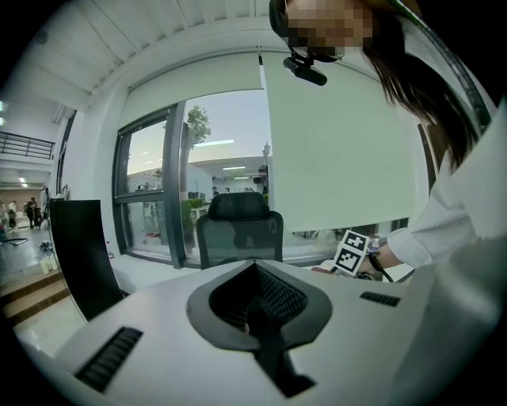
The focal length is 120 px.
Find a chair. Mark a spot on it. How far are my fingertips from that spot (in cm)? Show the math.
Where the fingertips would meet: pixel (261, 258), depth ≈ 11.0 cm
Chair: pixel (238, 230), depth ≈ 68.5 cm
Ahead = object depth - fingertip depth = 68.5 - 11.0 = 57.5 cm
Right of the fingertips ≈ -9.0 cm
Down from the fingertips ≈ 10.5 cm
Distance = √(ahead² + right² + down²) = √(57.5² + (-9.0)² + 10.5²) = 59.1 cm
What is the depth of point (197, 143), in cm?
94.5
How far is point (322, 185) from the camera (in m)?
0.798
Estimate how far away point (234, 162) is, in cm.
93.5
